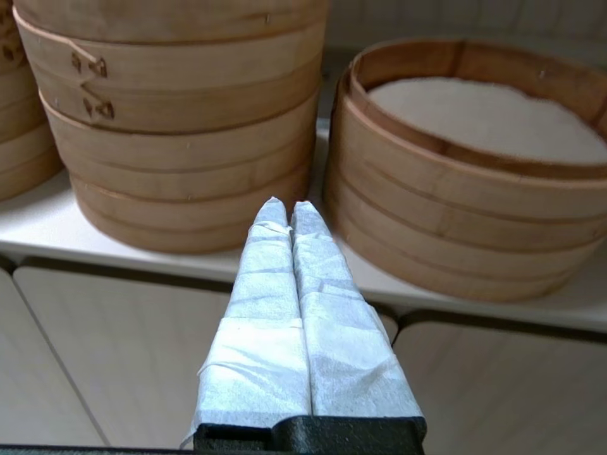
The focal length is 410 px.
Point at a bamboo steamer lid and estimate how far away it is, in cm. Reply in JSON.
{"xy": [117, 21], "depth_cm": 27.9}
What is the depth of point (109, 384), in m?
0.626
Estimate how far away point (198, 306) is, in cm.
44.1
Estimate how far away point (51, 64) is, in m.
0.327
